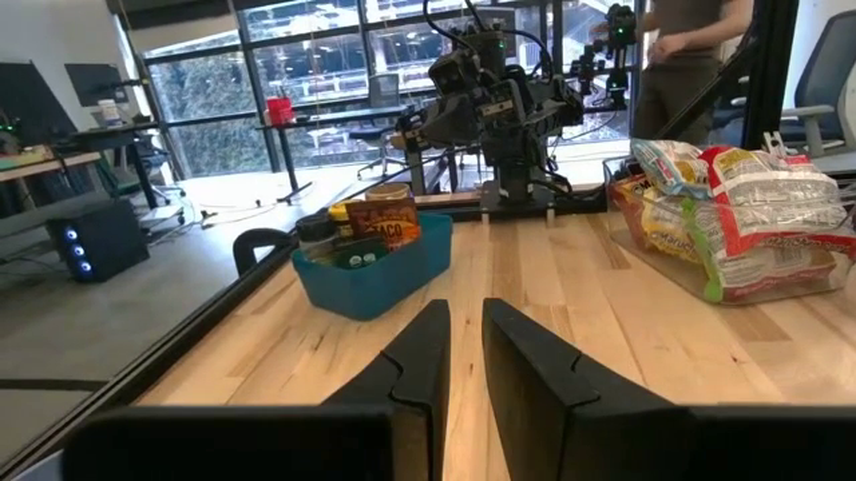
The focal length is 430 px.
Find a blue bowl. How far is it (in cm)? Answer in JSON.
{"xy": [357, 293], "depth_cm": 46.8}
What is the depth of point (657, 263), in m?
0.518
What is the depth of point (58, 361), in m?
2.162
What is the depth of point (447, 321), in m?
0.090
